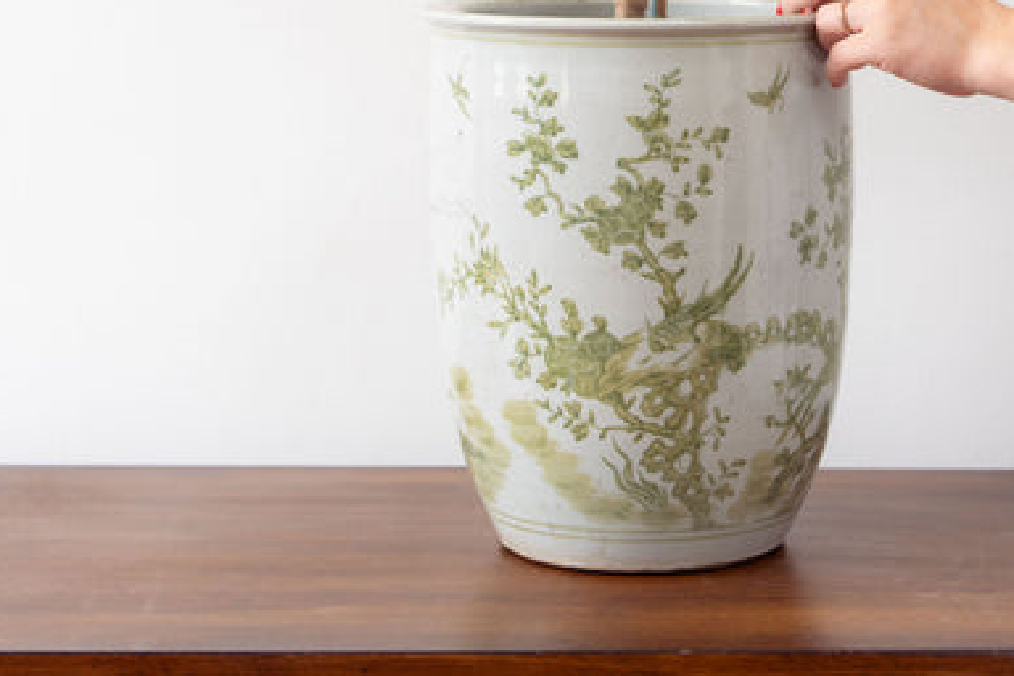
What is the direct line distance between the spot at pixel (175, 149) and the large white and green vase at pixel (637, 273)? Give it in cm. Just the number.
Answer:
57
What distance separates the large white and green vase at pixel (637, 273) from the camera? Give it in cm. Just the number.
Answer:
191
Are the camera and the spot at pixel (722, 463) separated by more than 100 centimetres? Write 1 for yes and 0 for no.
Answer:
1
Can you tell me whether the spot at pixel (175, 149) or the planter rim at pixel (606, 22) is closer to the camera?
Answer:
planter rim at pixel (606, 22)
Next: the spot at pixel (635, 553) or the spot at pixel (883, 233), which is closer to the camera?
Answer:
spot at pixel (635, 553)
How far is the planter rim at pixel (606, 22) to the spot at pixel (883, 233)? Give it in cm. Just the number.
Answer:
52
dist the spot at pixel (635, 553) to the spot at pixel (722, 463)? Give it in cm. Just the number.
Answer:
8
